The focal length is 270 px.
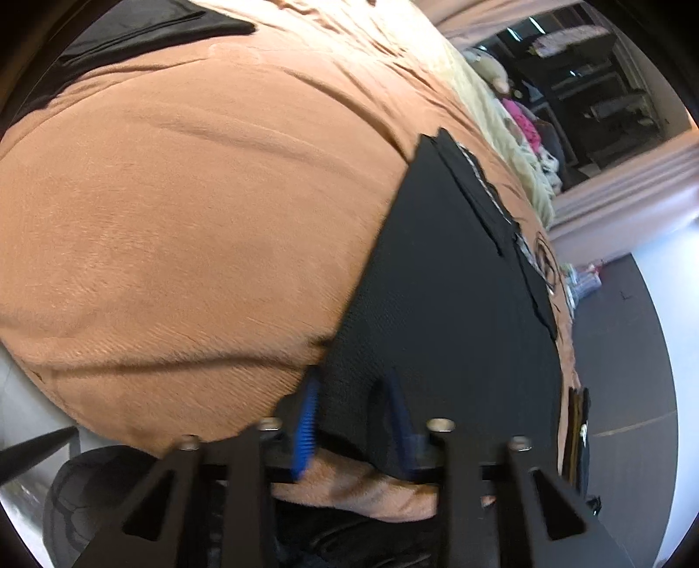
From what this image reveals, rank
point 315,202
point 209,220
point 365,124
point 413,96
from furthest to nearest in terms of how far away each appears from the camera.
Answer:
point 413,96, point 365,124, point 315,202, point 209,220

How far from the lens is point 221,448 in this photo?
65 mm

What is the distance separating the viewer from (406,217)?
0.203 metres

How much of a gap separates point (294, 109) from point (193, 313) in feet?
0.579

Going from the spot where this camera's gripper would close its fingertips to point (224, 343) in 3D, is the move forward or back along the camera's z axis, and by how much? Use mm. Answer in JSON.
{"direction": "back", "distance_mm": 31}

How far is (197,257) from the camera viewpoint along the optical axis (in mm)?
101

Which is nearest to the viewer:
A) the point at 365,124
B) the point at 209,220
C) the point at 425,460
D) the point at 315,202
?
the point at 425,460

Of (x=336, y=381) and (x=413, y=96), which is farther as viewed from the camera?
(x=413, y=96)

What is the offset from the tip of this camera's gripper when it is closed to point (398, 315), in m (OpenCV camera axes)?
(0.027, -0.028, 0.019)

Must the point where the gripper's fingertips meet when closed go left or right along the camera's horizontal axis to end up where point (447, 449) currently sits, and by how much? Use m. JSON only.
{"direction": "right", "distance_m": 0.027}

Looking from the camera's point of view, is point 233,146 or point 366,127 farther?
point 366,127

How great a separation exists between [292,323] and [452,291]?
0.435ft

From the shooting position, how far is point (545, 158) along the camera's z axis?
1264 millimetres

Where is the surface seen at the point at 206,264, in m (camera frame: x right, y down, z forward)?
(-0.062, -0.016, 0.103)

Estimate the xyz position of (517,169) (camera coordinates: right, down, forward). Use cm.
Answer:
(76.6, -61.6, 95.0)

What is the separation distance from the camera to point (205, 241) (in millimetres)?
105

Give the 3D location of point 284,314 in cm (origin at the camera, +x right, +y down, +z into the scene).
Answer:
(-3.1, 0.5, 12.1)

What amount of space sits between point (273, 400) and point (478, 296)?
20.3 cm

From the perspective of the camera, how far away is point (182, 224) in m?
0.099

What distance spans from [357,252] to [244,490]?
0.464 ft

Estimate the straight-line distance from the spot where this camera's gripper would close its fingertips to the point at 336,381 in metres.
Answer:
0.022

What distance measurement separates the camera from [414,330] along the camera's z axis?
15.3cm

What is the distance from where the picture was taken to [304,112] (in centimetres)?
17.5

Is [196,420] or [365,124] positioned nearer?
[196,420]

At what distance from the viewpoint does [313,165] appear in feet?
0.533

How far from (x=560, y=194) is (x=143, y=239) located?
6.639ft

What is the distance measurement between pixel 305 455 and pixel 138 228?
0.110 meters
